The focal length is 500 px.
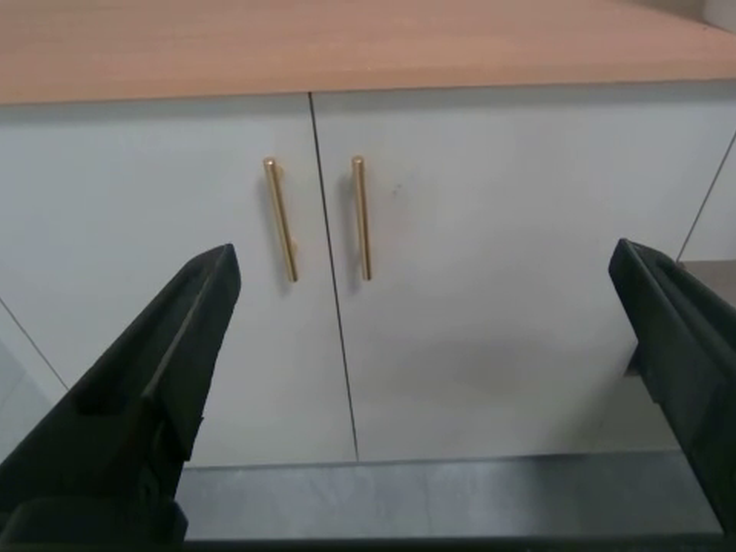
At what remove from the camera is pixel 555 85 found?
396 mm

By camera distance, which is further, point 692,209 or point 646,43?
point 692,209

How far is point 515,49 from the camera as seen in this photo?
395mm

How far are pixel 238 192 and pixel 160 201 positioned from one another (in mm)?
75

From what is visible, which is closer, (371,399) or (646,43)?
(646,43)

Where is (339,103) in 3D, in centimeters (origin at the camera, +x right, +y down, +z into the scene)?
(-2.3, -14.0, 40.5)

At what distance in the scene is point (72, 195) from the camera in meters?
0.469

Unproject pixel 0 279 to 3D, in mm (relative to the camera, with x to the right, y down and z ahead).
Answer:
(-394, 4, 545)

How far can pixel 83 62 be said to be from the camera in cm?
41.6

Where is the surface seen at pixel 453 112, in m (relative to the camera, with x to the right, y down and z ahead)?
(0.070, -0.136, 0.412)

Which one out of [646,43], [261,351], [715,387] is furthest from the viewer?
[261,351]

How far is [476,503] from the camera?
855 millimetres

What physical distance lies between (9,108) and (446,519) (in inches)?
32.16

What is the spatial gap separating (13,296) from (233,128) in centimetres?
34.8

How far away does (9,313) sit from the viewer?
581 millimetres

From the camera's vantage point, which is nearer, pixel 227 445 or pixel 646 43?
pixel 646 43

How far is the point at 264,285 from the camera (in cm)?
54.8

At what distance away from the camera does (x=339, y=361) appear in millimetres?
637

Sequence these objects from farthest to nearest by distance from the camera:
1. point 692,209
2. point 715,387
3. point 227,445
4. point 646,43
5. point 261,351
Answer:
point 227,445 > point 261,351 > point 692,209 > point 646,43 > point 715,387

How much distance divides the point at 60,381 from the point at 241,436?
25.3cm

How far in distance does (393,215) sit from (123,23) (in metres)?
0.304

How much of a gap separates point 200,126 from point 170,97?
0.101 feet

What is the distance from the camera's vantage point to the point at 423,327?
0.598 meters
